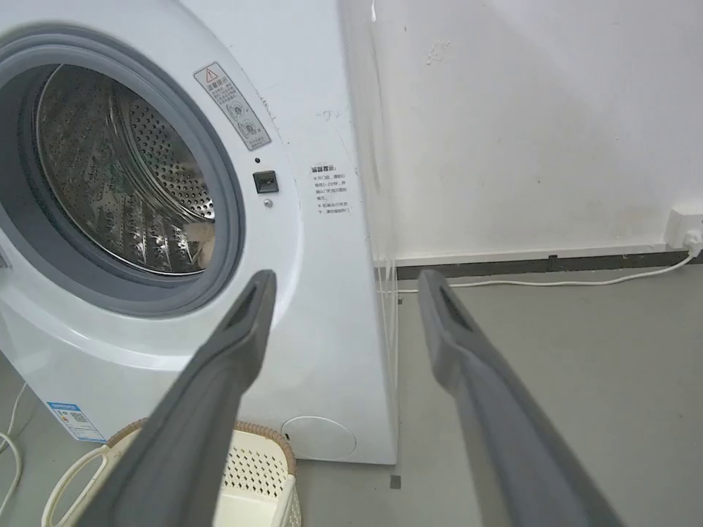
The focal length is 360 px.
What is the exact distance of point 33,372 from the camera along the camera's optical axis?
1.791ft

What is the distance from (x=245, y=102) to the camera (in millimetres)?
312

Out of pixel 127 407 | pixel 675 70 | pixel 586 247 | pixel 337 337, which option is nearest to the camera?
pixel 337 337

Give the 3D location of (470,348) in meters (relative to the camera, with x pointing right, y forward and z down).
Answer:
(0.027, 0.084, 0.020)

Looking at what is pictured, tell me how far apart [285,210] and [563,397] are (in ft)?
1.948

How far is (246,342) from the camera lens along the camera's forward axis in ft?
0.265

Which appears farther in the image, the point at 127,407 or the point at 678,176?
the point at 678,176

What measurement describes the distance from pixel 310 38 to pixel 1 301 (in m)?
0.552

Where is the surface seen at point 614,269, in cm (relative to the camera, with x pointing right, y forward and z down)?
(64.8, 89.4, 1.5)

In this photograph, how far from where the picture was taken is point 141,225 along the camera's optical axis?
546 millimetres

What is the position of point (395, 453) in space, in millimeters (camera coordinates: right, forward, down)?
(65, 535, 284)

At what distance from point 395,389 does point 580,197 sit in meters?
0.636

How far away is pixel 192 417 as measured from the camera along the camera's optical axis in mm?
62

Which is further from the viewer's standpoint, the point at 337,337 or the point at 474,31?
the point at 474,31

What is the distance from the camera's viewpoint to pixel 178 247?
572 millimetres

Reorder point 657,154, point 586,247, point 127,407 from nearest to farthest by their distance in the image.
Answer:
point 127,407 → point 657,154 → point 586,247

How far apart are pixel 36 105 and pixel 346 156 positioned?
15.78 inches

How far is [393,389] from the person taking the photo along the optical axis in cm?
51.7

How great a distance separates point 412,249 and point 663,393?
1.864 ft

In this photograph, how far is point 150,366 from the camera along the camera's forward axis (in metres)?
0.497

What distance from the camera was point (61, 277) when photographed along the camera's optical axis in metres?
0.454

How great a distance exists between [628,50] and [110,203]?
95.9 centimetres

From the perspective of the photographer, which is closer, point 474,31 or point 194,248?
point 194,248
